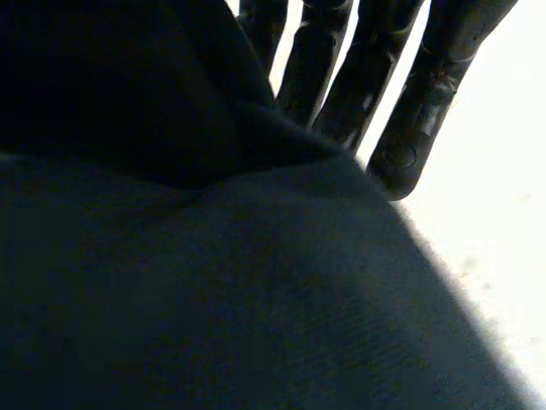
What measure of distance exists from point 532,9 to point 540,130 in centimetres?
22.4

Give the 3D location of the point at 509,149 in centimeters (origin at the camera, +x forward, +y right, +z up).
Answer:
(58.5, 35.0, 8.2)

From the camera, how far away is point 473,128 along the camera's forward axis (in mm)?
615

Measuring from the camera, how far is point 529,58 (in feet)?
2.016

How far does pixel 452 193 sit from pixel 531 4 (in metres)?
0.353

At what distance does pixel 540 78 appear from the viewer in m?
0.597

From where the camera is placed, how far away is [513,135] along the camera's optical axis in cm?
58.8

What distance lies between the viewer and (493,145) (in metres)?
0.596

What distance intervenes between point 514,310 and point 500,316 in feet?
0.062

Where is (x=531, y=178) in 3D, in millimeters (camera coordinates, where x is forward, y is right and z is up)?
(560, 365, 38)

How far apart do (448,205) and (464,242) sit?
0.197 ft

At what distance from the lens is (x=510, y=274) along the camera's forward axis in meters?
0.535

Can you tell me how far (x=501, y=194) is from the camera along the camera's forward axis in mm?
570

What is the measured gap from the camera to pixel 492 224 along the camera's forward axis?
56.3 cm

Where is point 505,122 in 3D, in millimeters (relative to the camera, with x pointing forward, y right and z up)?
(599, 353, 125)

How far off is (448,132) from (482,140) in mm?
51

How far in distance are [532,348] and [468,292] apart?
94 mm

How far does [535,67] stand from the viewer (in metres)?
0.606
